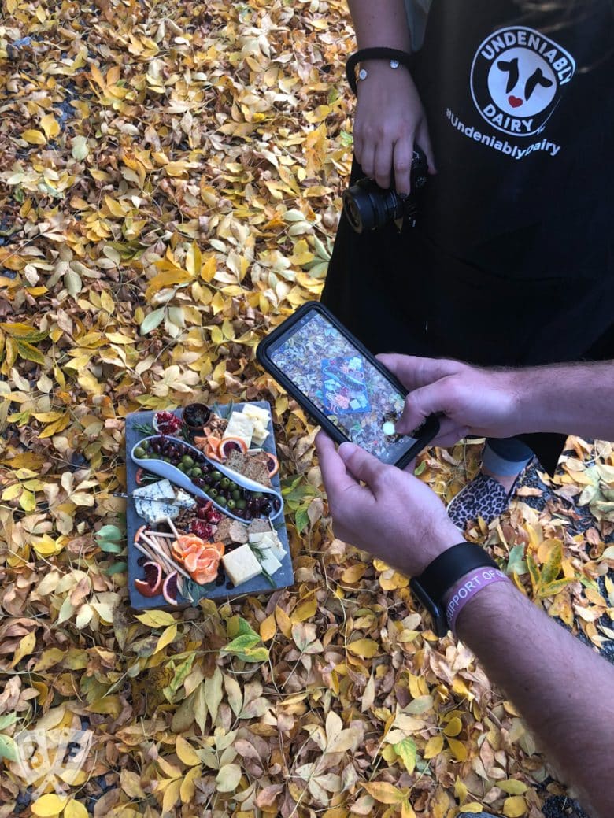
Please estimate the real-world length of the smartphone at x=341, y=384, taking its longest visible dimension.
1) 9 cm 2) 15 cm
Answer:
2
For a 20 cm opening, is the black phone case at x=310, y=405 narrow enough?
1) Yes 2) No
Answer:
1
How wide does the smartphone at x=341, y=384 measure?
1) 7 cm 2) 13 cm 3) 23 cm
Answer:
1
